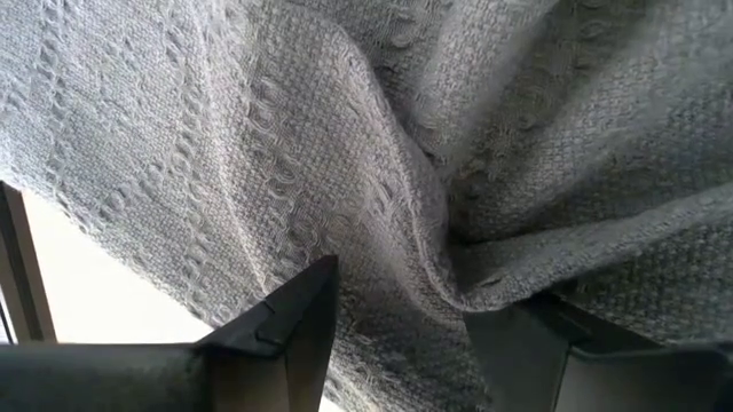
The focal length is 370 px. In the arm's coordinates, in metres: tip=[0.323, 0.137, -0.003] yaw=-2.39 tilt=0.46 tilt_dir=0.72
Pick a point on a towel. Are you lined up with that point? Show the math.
Towel: pixel (452, 269)
Spot straight below the gripper: (403, 273)
Gap right in the picture ~ 0.017 m
Gap up in the picture ~ 0.010 m
Picture right, in the arm's axes = (cos(yaw), sin(yaw)) = (cos(-2.39), sin(-2.39)) = (-0.731, -0.683)
Picture up, in the arm's axes = (-sin(yaw), cos(yaw)) = (0.683, -0.731)
Move = gap right * picture right + gap up * picture up = 0.017 * (-0.731, -0.683) + 0.010 * (0.683, -0.731) = (-0.006, -0.019) m
New position = tip + move = (0.323, 0.137) + (-0.006, -0.019) = (0.317, 0.118) m
Length of the move = sqrt((-0.006)**2 + (-0.019)**2) = 0.01992 m
Lined up (within 0.02 m)? 0.01992 < 0.02, so yes
